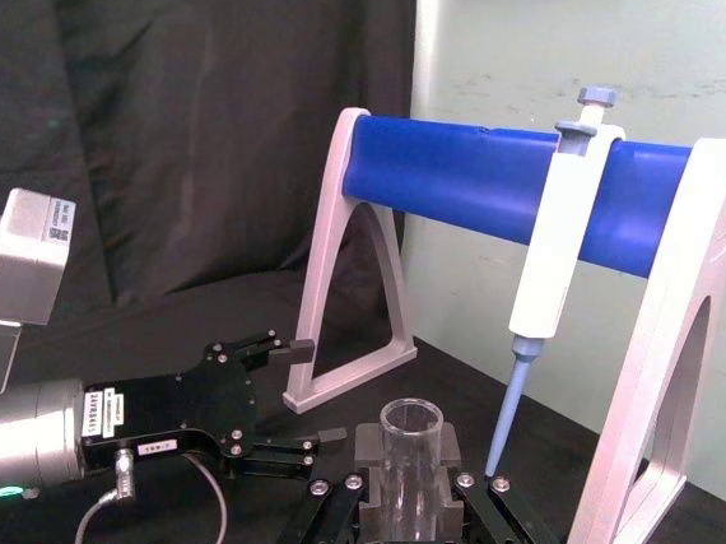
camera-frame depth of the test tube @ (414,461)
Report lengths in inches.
5.6 inches
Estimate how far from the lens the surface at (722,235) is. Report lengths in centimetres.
25.3 centimetres
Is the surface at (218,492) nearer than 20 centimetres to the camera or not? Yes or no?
No
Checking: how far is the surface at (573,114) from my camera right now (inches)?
27.8 inches
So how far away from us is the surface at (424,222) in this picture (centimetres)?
100.4 centimetres
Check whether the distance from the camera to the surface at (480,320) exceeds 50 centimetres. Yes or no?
Yes
